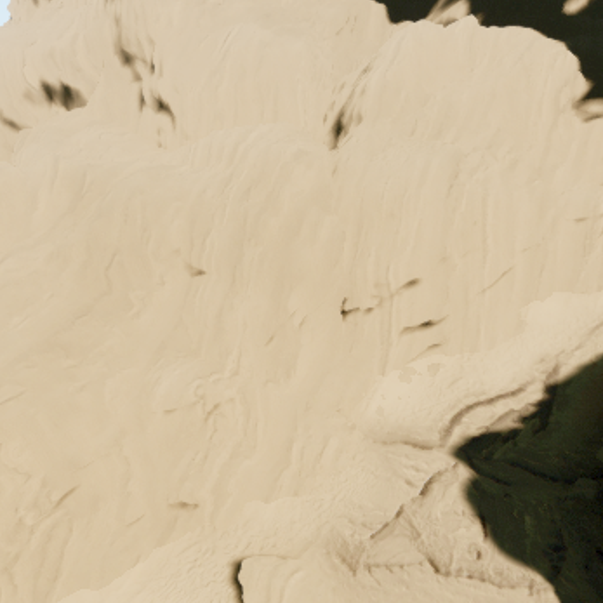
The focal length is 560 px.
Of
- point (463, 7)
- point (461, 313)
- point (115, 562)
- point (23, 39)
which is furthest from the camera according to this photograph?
point (463, 7)

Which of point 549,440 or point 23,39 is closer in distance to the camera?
point 549,440

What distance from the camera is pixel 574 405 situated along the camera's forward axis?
1120 inches

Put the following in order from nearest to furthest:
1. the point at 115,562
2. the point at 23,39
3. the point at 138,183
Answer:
the point at 115,562 → the point at 138,183 → the point at 23,39

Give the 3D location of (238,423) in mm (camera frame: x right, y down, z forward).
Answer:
(-3198, 6170, 27167)

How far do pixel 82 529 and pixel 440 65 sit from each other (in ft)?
116

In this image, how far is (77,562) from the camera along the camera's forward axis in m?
22.8

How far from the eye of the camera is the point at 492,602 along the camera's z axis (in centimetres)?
2040

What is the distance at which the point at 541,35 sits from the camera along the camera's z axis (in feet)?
129

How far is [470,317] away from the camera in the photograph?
33.0 metres

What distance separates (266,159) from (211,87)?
9.25 metres

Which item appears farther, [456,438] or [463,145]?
[463,145]

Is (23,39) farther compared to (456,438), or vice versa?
(23,39)

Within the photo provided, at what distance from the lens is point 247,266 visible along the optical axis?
1095 inches

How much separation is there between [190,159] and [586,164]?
80.1 ft

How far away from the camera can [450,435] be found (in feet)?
91.9

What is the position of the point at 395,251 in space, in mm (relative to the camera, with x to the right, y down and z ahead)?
(4796, -2476, 30889)

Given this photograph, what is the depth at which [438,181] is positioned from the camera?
31.4 m

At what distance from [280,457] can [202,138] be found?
2143 centimetres

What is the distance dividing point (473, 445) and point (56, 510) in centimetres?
1969

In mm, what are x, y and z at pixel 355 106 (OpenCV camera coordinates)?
(3141, -12057, 37708)

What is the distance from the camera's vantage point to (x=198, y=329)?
91.5 feet

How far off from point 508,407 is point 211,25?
31207 mm
